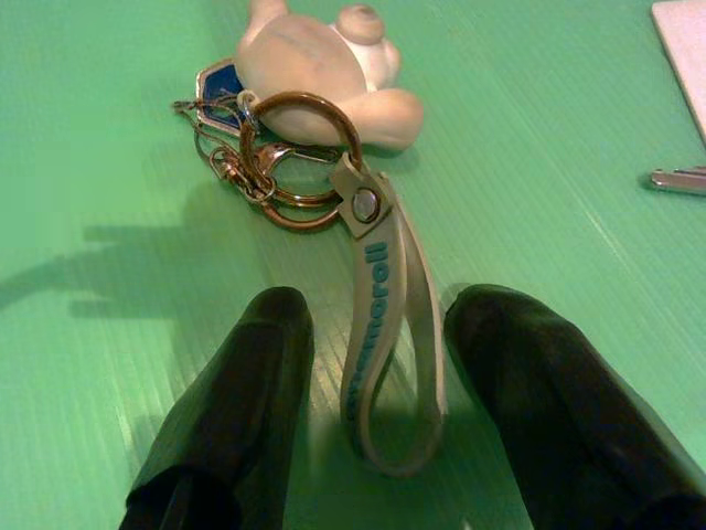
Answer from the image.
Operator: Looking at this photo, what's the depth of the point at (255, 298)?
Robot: 104 millimeters
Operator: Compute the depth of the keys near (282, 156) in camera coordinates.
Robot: 121 millimeters
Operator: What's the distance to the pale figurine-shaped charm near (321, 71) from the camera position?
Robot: 112 millimeters
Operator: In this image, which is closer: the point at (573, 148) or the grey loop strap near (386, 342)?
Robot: The grey loop strap near (386, 342)
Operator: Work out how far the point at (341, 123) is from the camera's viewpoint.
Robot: 111 millimeters
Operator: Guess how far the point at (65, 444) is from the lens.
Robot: 96 millimeters
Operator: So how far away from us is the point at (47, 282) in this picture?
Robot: 110 millimeters
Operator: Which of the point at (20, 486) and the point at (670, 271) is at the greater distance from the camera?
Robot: The point at (670, 271)
